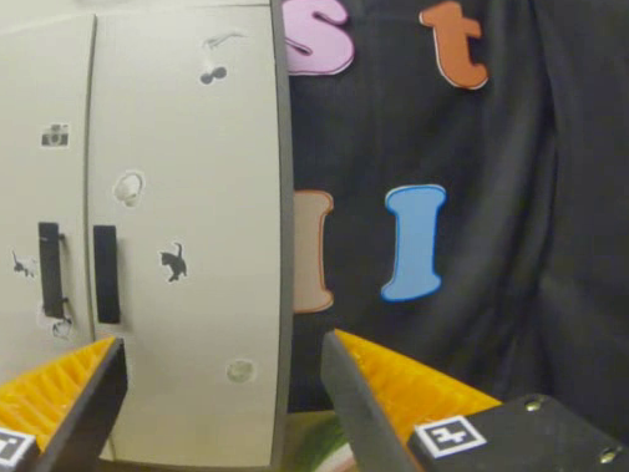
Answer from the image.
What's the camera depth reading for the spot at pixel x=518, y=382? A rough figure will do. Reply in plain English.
That's 1000 mm.
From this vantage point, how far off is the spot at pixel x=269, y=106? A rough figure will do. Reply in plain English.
Roughly 491 mm from the viewpoint.
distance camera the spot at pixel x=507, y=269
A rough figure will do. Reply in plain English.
Roughly 983 mm from the viewpoint.
